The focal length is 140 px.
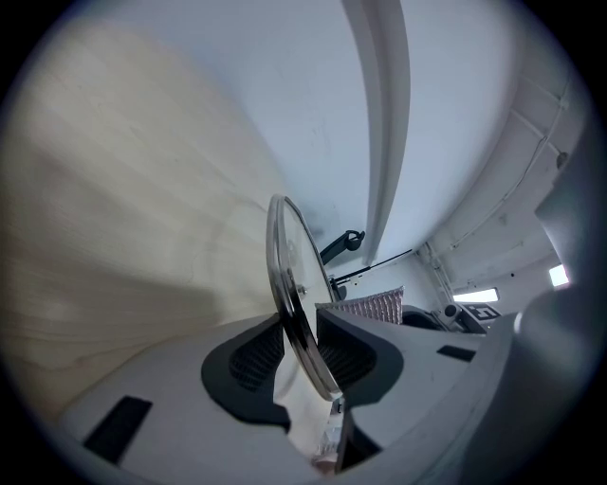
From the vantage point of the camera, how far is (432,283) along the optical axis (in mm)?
2982

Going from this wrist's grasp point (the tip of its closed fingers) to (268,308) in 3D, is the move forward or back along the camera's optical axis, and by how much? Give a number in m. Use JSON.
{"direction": "forward", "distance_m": 0.072}

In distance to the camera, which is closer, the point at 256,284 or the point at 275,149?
the point at 256,284

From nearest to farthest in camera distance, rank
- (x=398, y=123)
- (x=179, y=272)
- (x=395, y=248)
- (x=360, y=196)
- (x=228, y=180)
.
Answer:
(x=179, y=272) < (x=228, y=180) < (x=398, y=123) < (x=360, y=196) < (x=395, y=248)

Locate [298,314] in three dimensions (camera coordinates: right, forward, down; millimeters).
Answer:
(-4, 97, 53)

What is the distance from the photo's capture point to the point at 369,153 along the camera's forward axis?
834mm

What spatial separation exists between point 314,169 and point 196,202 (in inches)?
34.09

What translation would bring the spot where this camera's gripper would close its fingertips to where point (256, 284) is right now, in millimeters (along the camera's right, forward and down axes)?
(-70, 72, 5)

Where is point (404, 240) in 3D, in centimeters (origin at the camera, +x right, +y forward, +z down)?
(166.7, 207.2, -2.1)

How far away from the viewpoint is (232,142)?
0.897ft

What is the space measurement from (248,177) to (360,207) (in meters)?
1.255

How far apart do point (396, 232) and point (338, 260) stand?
1027mm

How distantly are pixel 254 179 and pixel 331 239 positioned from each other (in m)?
1.470

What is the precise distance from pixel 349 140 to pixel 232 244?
0.909 metres

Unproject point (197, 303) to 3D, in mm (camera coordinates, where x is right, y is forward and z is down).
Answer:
(-84, 93, 50)

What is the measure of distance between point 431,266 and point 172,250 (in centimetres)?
441.3

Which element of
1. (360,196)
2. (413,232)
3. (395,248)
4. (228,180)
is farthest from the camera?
(395,248)

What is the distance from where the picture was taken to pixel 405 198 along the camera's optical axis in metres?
1.107

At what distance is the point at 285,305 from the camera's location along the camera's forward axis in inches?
3.82

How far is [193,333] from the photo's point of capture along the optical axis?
0.256ft

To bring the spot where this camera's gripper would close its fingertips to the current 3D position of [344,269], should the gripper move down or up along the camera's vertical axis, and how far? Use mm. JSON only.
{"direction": "down", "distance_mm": 543}

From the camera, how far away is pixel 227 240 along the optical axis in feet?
0.527

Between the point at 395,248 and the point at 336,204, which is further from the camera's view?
the point at 395,248

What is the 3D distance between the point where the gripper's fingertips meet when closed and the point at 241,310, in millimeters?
80

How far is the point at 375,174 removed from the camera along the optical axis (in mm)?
1009

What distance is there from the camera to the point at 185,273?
9.4 centimetres

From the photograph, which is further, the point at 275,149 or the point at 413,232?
the point at 413,232
